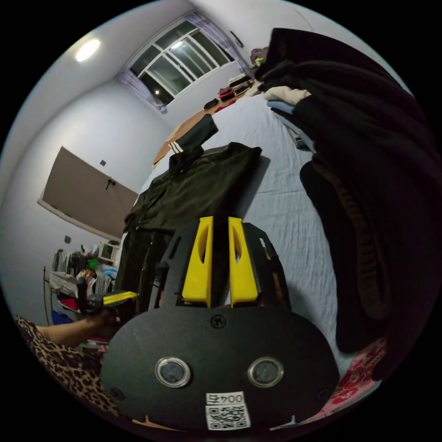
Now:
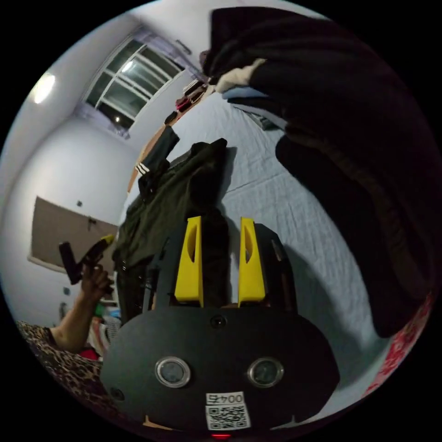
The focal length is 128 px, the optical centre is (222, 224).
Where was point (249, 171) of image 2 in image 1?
[274, 180]
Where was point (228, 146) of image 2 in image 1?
[262, 154]
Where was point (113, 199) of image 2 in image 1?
[137, 167]
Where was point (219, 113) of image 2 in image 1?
[261, 118]
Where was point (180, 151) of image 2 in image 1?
[217, 142]
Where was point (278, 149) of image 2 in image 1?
[302, 171]
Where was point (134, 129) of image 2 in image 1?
[173, 106]
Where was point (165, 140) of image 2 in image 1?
[203, 127]
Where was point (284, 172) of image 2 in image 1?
[303, 191]
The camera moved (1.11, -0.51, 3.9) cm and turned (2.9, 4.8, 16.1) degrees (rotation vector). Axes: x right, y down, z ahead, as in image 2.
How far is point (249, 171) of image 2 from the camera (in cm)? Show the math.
Match in image 1: (274, 180)
Lens distortion: too large to triangulate
Depth by eye ≈ 20.8 cm
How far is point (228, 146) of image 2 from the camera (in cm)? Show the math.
Match in image 1: (262, 154)
Lens distortion: too large to triangulate
Depth by eye ≈ 25.8 cm
